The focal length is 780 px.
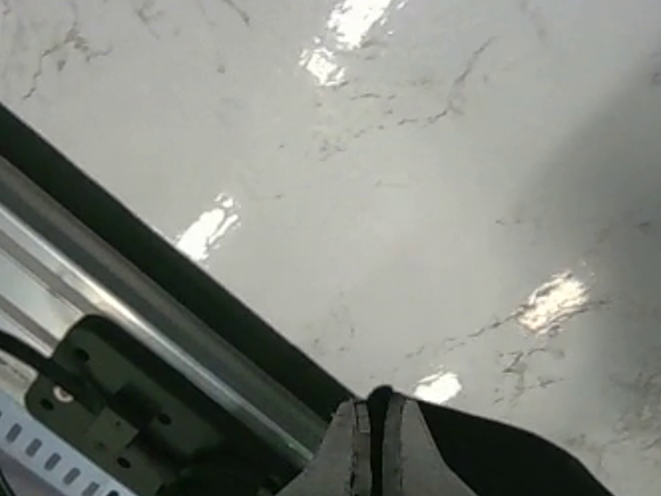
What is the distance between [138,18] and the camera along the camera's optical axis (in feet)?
0.79

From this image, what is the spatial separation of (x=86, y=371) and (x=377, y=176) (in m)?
0.15

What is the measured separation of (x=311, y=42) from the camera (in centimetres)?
22.5

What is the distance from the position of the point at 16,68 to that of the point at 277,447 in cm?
16.3

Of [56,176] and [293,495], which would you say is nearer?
[293,495]

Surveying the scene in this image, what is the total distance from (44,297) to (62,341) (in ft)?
0.06

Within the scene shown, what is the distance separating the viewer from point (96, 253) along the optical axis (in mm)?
297

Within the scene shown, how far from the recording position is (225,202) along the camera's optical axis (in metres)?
0.26

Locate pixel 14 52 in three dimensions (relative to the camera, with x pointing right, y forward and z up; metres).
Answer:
(-0.101, 0.263, 0.062)

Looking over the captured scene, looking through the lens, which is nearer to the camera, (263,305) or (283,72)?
(283,72)

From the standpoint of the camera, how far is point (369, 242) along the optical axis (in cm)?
25.0

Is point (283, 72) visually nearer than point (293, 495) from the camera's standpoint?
No

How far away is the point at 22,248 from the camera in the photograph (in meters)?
0.30

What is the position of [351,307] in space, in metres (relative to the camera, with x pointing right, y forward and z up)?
(0.007, 0.265, -0.021)

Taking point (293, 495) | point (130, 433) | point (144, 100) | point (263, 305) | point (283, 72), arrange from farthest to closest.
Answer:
1. point (130, 433)
2. point (263, 305)
3. point (144, 100)
4. point (283, 72)
5. point (293, 495)

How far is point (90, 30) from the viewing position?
24.9 cm

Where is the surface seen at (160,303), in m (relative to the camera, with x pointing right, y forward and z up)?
(-0.064, 0.298, -0.021)

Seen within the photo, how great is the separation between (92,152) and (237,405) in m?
0.11

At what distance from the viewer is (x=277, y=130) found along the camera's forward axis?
243 millimetres

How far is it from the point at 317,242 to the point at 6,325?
15.0 cm

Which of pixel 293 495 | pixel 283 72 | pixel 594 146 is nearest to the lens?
pixel 293 495

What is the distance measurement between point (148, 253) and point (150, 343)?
0.122 ft

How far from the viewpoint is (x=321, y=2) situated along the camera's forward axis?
0.719 ft
